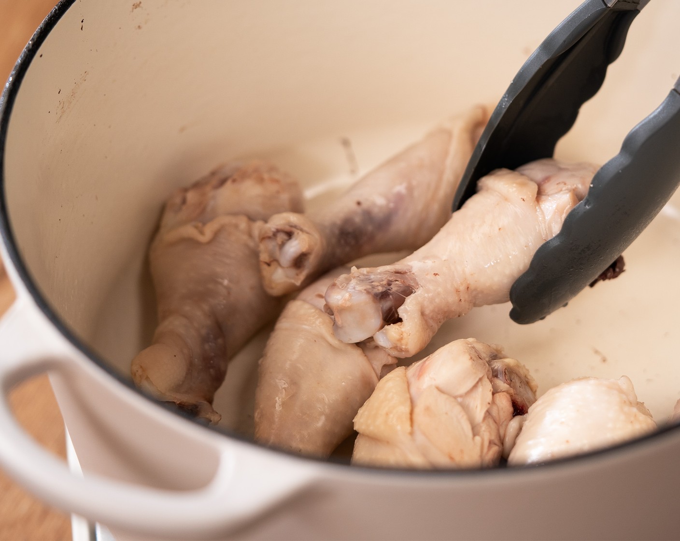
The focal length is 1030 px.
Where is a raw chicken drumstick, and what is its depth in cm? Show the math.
Pixel: (460, 259)
Edge pixels: (344, 340), (595, 166)
Span in pixels = sqrt((595 - 344)^2 + (340 - 166)^2) = 305 px
True span ≈ 11.0 cm
Distance = focal length * true span / span in pixels = 1030 * 11.0 / 305 = 37.1 cm
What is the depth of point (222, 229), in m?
0.412
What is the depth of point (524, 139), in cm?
39.9
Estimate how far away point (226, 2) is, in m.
0.418
